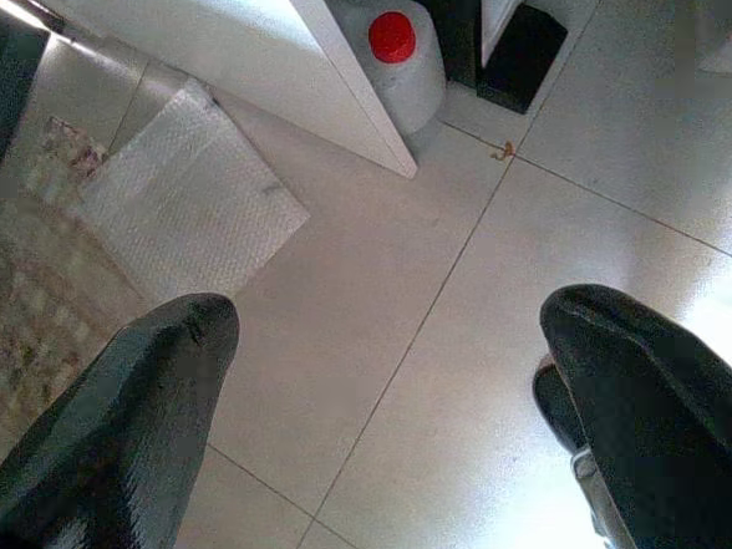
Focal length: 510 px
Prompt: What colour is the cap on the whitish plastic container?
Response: Red

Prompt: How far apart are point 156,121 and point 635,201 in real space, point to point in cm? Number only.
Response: 66.5

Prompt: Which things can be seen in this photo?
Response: A sheet of bubble wrap, a patterned rug, a whitish jug with a red cap, a white panel, a black block-like object, part of a shoe and two dark gripper fingers are in view on or above a tiled floor.

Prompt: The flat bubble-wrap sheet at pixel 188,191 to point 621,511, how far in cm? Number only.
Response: 73.7

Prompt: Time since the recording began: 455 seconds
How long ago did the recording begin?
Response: 455 seconds ago

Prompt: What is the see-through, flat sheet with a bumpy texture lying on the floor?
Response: It is a sheet of bubble wrap.

